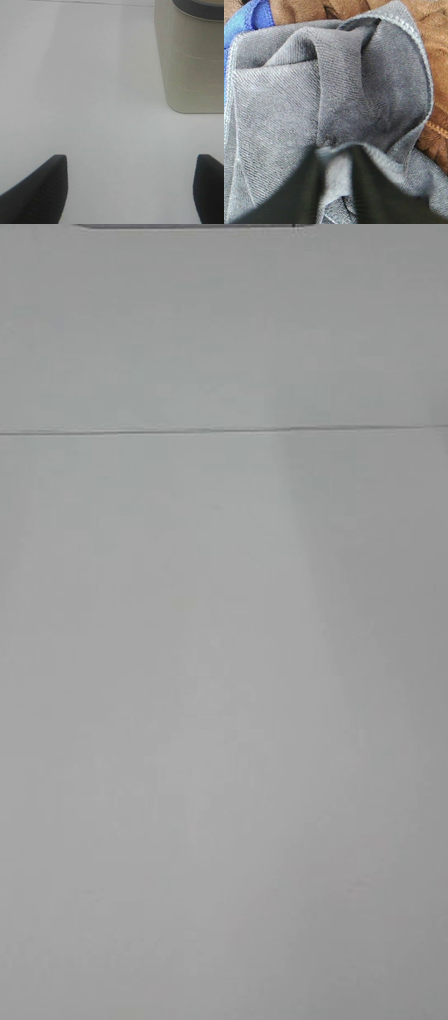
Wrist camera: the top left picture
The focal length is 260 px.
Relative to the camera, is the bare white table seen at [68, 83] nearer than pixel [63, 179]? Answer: no
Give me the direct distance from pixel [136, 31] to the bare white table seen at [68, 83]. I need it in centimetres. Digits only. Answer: 22.8
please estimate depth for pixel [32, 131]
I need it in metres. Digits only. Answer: 0.452
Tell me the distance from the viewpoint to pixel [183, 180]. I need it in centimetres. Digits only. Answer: 38.4
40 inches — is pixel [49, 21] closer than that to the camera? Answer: yes
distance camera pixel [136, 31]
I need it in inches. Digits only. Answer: 24.8
